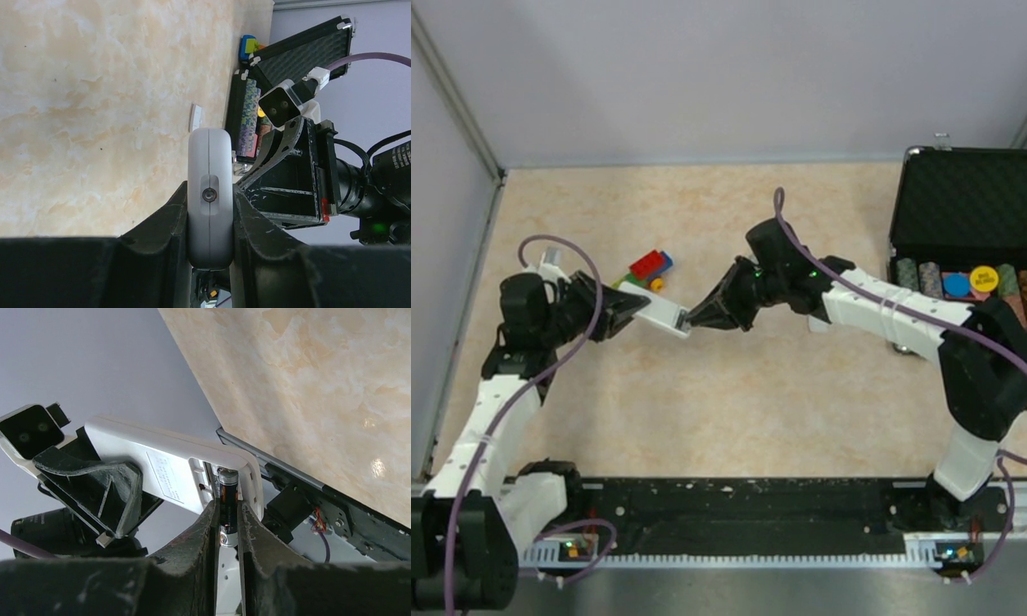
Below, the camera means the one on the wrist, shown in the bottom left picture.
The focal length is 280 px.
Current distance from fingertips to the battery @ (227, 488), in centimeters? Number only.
1.4
